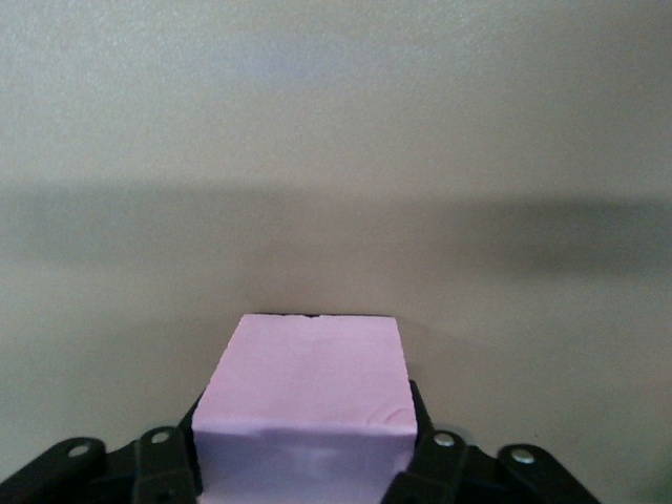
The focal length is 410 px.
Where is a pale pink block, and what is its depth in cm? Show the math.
Location: (305, 417)
Edges: (196, 409), (413, 409)
Size in pixels = 413 - 196 = 217 px
Actual size ≈ 6.3 cm
Distance from the camera = focal length * actual size / size in pixels = 410 * 6.3 / 217 = 11.9 cm
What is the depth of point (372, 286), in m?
0.163
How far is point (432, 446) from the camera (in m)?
0.109
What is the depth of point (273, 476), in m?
0.120
